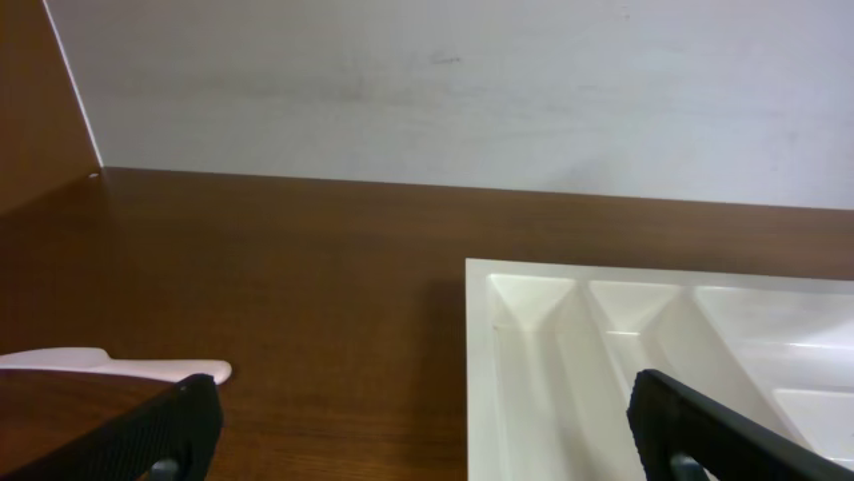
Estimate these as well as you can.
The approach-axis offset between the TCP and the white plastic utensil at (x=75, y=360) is 7.0 inches.
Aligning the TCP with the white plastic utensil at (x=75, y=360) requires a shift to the left.
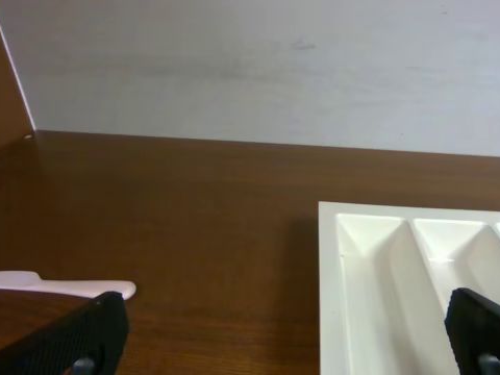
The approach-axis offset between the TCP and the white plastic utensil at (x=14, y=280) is 7.0 inches.
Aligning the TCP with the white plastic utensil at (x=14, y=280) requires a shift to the left.
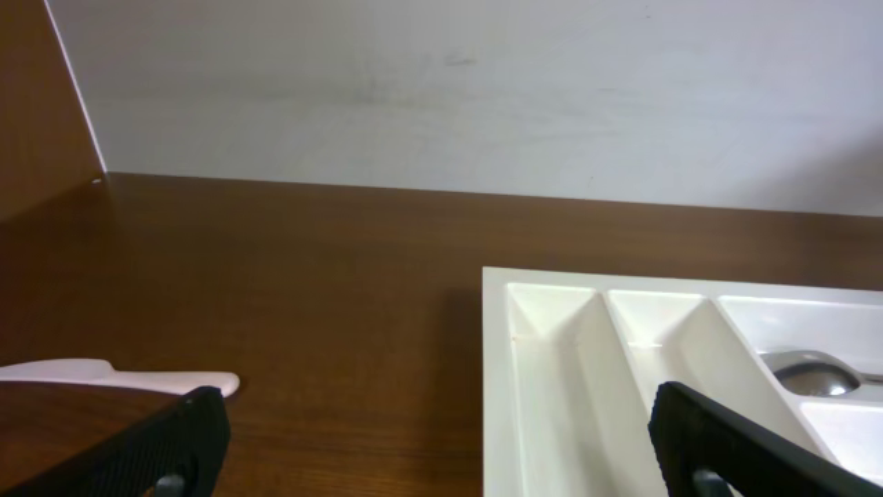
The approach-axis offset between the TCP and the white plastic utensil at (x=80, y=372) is 7.0 inches.
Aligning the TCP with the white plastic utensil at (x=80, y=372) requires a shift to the left.
